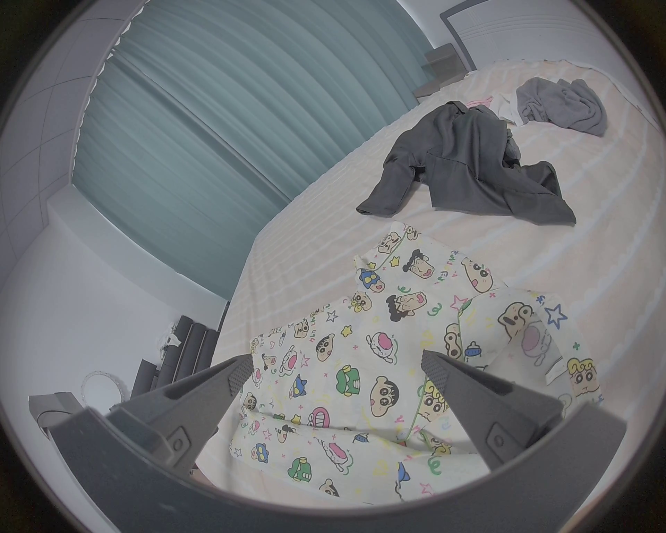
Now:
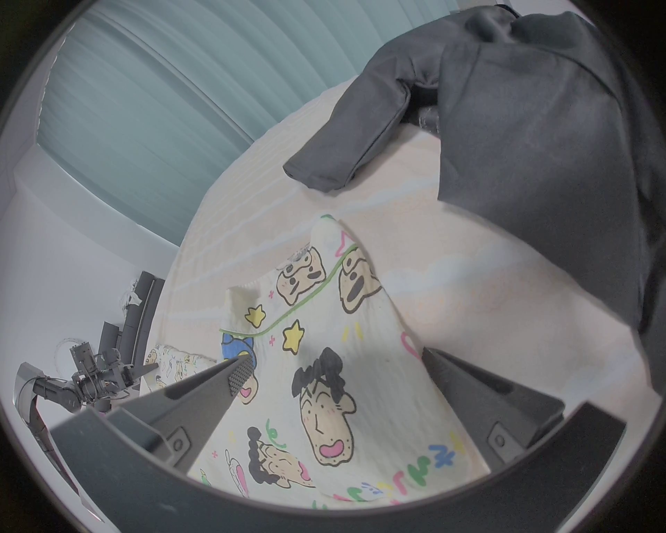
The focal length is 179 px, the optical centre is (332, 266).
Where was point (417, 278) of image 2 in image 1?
[432, 229]
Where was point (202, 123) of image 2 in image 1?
[244, 185]
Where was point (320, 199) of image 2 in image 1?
[384, 219]
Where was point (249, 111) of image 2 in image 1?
[284, 175]
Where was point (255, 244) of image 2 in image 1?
[351, 246]
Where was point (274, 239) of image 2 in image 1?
[364, 240]
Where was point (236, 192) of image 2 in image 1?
[305, 231]
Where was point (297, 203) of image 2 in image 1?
[371, 223]
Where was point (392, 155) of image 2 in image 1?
[412, 196]
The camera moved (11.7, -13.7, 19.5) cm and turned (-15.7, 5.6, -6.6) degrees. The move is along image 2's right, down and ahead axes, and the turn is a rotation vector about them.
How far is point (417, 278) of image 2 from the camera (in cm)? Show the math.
In image 1: (432, 229)
Lens distortion: too large to triangulate
Depth by eye ~ 9.6 cm
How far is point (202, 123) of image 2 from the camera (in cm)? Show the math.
In image 1: (244, 185)
Lens distortion: too large to triangulate
Depth by eye ~ 81.7 cm
